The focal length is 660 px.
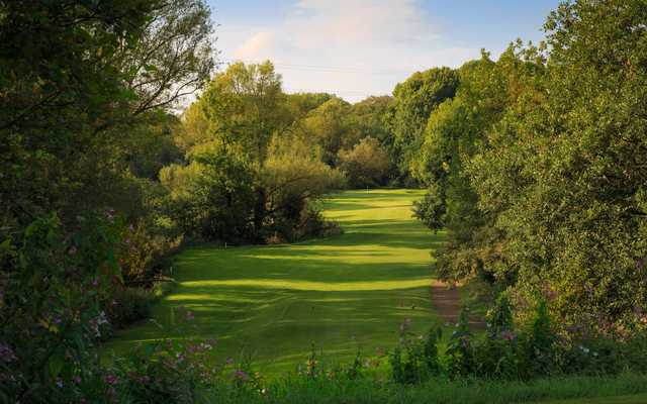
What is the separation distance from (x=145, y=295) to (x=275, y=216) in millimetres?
25893

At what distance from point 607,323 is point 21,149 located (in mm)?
10832

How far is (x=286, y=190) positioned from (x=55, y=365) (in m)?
45.4

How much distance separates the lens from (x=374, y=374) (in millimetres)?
8297

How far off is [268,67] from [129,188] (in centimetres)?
3943

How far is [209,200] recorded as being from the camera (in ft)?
153

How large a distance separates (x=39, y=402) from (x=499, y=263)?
57.9ft

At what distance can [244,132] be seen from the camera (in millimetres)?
55750

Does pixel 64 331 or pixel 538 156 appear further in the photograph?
pixel 538 156

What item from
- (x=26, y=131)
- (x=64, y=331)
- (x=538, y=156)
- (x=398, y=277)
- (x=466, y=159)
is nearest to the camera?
(x=64, y=331)

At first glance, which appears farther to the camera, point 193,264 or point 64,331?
point 193,264

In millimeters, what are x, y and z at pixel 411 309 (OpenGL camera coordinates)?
(3316, -4036, -24703)

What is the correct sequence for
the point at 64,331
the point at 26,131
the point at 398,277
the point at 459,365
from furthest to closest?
the point at 398,277, the point at 459,365, the point at 26,131, the point at 64,331

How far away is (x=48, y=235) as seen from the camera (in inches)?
161

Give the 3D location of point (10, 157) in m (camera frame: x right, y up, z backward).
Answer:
(-2.76, 0.40, -5.80)

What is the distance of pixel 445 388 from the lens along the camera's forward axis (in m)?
6.45

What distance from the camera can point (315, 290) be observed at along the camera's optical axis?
99.6ft

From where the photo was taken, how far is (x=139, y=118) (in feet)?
64.8

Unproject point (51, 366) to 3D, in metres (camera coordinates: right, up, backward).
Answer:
(-1.61, -0.97, -3.90)

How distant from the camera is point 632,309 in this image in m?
13.6

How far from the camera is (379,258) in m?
41.1

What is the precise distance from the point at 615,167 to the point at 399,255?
1151 inches

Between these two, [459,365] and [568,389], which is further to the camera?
[459,365]
